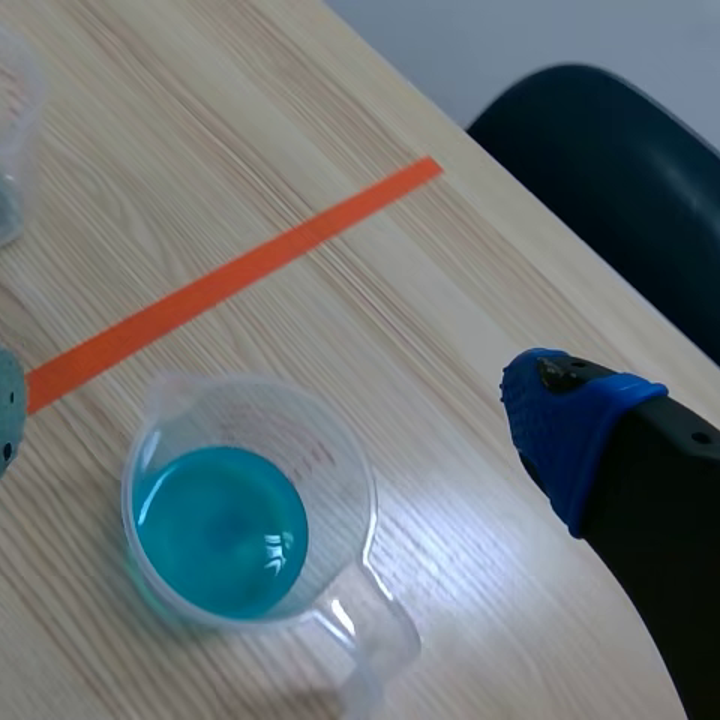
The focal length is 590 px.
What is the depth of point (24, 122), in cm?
25.3
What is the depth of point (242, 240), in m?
0.377
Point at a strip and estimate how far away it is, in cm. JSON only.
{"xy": [104, 351], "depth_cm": 31.0}
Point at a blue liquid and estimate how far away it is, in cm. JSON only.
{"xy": [219, 516], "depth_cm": 27.0}
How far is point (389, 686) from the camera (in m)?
0.276
